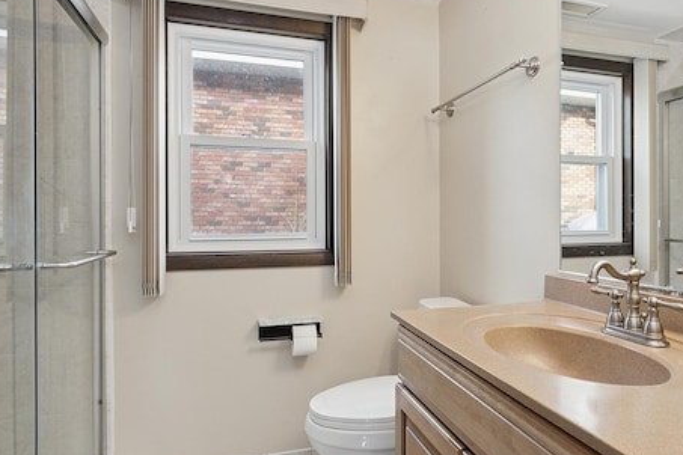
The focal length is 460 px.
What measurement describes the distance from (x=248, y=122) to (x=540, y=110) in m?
1.27

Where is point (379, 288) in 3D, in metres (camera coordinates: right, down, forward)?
(0.19, 0.29, 2.24)

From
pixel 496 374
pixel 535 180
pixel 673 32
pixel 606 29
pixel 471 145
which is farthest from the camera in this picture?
pixel 471 145

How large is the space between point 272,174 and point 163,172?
0.46m

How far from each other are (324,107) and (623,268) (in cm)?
147

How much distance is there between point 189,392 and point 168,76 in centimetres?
137

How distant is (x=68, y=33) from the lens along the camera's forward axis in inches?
65.5

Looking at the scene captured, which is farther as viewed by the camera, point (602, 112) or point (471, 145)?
point (471, 145)

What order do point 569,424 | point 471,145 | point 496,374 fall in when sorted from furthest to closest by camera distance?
point 471,145, point 496,374, point 569,424

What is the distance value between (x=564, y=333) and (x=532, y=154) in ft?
2.27

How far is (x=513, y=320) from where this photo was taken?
1282 mm

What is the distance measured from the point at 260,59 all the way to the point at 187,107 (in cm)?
40

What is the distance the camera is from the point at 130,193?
1.98 m

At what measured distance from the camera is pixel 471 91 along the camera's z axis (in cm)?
186

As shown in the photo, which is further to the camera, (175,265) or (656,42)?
(175,265)

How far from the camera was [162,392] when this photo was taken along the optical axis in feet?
6.72

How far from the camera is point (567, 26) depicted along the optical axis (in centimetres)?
141

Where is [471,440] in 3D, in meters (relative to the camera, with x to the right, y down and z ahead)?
(0.27, 0.44, 0.95)

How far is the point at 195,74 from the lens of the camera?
2.11 metres

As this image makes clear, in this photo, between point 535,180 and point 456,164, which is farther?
point 456,164

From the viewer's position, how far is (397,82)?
7.34ft

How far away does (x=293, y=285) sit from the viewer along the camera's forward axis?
215 centimetres

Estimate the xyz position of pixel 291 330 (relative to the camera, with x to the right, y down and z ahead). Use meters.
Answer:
(-0.21, 0.46, 2.10)
